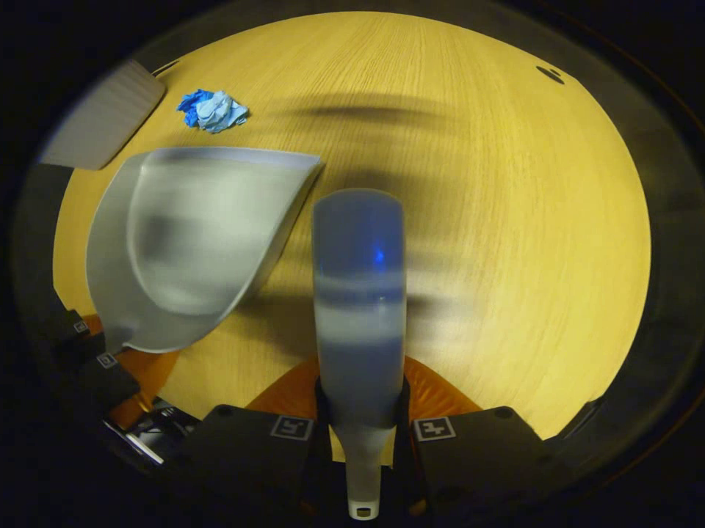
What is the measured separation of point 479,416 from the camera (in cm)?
5.9

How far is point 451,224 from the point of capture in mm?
167

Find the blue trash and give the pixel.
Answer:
(213,110)

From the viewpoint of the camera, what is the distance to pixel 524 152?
15.4cm

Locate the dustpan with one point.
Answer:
(194, 235)

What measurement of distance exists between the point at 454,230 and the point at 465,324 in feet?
0.28

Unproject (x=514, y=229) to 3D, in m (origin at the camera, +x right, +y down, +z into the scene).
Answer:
(0.134, -0.034, 0.161)

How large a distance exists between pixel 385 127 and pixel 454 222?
0.11 metres

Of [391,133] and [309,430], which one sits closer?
[309,430]

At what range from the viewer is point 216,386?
0.20m

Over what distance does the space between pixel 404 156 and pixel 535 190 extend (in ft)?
0.41

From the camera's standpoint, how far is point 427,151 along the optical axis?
165 millimetres

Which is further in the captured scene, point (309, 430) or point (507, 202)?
point (507, 202)

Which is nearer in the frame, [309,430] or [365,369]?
[309,430]

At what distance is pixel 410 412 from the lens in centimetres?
7.4

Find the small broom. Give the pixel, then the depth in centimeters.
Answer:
[359, 285], 8.3 centimeters

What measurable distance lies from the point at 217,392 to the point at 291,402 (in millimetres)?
200

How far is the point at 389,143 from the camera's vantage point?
16.8cm

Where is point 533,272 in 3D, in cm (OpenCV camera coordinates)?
(15.7, 0.7, 16.0)

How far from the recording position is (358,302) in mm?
83
